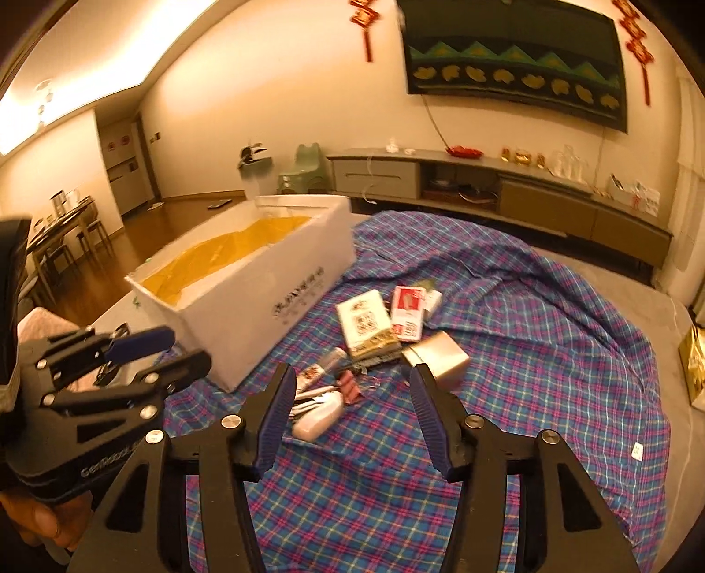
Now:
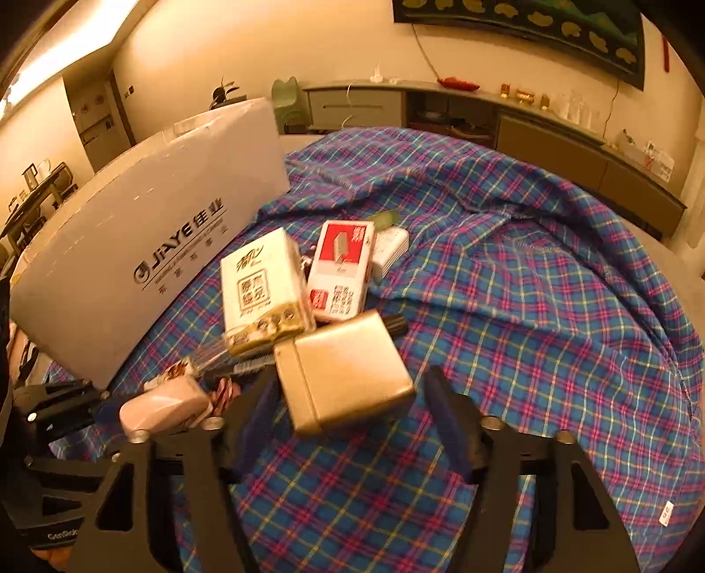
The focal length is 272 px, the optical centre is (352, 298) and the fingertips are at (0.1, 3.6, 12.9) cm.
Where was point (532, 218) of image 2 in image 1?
[515, 278]
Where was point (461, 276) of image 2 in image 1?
[472, 316]
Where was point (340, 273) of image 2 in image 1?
[408, 315]
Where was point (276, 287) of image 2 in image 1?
[380, 321]
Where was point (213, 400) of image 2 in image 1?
[338, 385]
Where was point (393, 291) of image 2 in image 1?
[436, 324]
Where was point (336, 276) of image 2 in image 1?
[406, 316]
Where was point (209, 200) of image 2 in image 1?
[316, 268]
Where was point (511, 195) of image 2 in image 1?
[500, 265]
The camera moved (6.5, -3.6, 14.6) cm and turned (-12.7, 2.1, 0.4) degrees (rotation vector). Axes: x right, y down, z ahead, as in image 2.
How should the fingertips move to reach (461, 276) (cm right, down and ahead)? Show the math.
Same point in image 1: (472, 316)
Lens distortion: too large to triangulate
Depth by eye ≈ 18.9 cm
Right of the camera ≈ 8.1 cm
Down from the camera ≈ -1.7 cm
Offset = (right, down, depth) − fingertips = (8.1, -1.7, 18.9) − (0.1, 3.6, 12.9) = (8.0, -5.3, 6.0) cm
Would the fingertips close on that exact spot? no
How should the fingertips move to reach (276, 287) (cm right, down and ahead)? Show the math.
Same point in image 1: (380, 321)
Lens distortion: small
Without the rotation = (380, 321) rotated by (12.7, -2.1, -0.4) degrees = (370, 260)
Shift in x = 370 − 276 = 94 px
Pixels from centre = 370 − 352 = 18 px
Depth = (focal length × move right − pixels from centre × move ahead) / shift = (272 × 6.5 − 18 × 14.6) / 94 = (1768 − 262.8) / 94 = 1505.2 / 94 = 16.0 cm
Right of the camera = (x − centre x) × depth / focal length = (276 − 352) × 16.0 / 272 = -4.5 cm
Down from the camera = (y − centre y) × depth / focal length = (287 − 298) × 16.0 / 272 = -0.6 cm
Offset = (right, down, depth) − fingertips = (-4.5, -0.6, 16.0) − (0.1, 3.6, 12.9) = (-4.6, -4.2, 3.1) cm
Would the fingertips close on that exact spot? no
